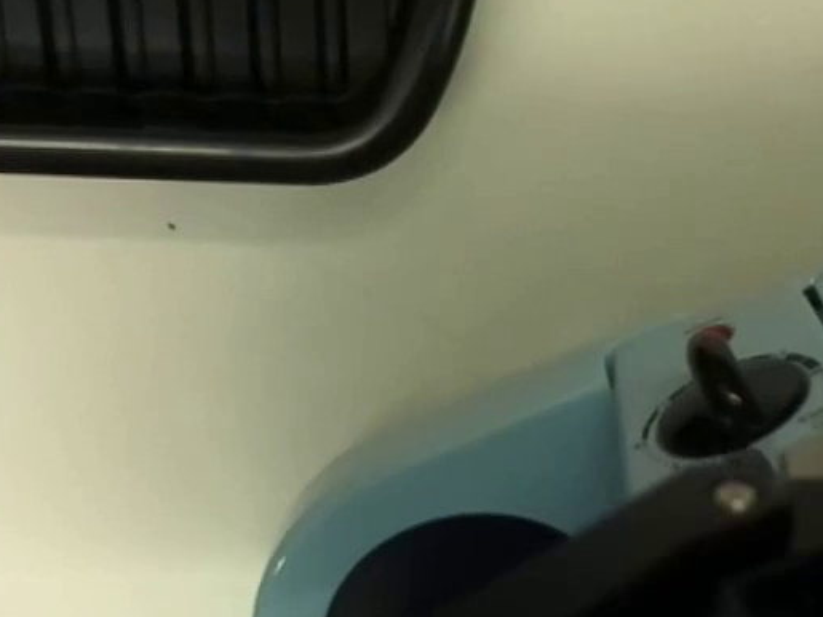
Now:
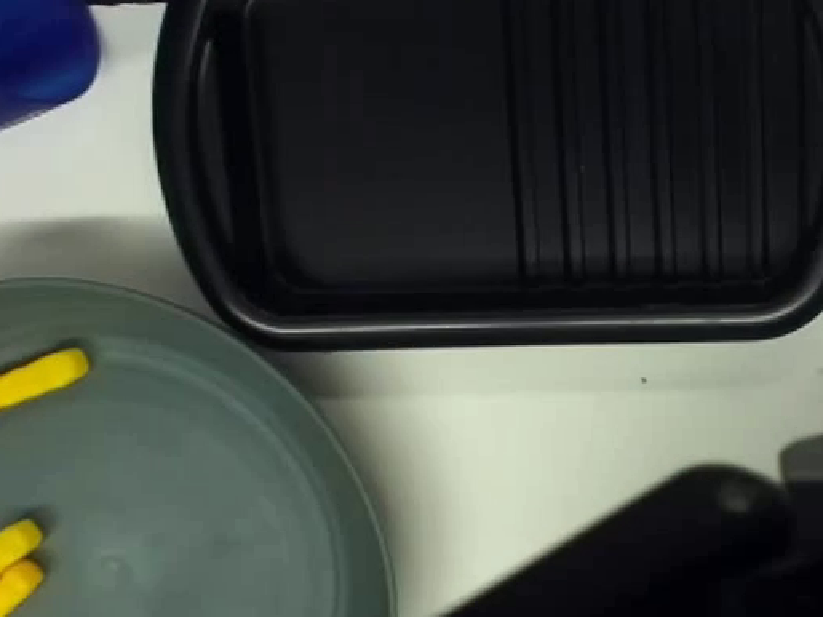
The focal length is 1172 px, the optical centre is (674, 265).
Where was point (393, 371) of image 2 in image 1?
out of view
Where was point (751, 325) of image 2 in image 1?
[318, 160]
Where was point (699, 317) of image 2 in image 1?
[235, 145]
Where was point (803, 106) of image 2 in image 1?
out of view
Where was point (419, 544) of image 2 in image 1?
out of view
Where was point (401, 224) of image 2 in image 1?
out of view
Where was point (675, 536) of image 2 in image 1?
on the gripper
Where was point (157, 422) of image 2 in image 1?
out of view
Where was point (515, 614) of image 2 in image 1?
on the gripper
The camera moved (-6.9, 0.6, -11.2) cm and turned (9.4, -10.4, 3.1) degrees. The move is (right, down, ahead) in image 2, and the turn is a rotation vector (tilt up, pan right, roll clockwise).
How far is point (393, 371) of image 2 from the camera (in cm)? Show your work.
Match in image 1: out of view, so can't triangulate
Depth ~ 48.1 cm
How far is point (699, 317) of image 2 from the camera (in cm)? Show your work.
Match in image 1: (235, 145)
Lens distortion: small
Corrected for the turn = (235, 145) rotated by (-9.4, 10.4, -3.1) degrees = (465, 356)
Parallax in x = 465 - 699 = -234 px
Pixels from centre = 465 - 674 = -209 px
Depth = (focal length * move right - pixels from centre * move ahead) / parallax = (1172 * (-6.9) - (-209) * (-11.2)) / (-234) = (-8086.8 - 2340.8) / (-234) = -10427.6 / (-234) = 44.6 cm
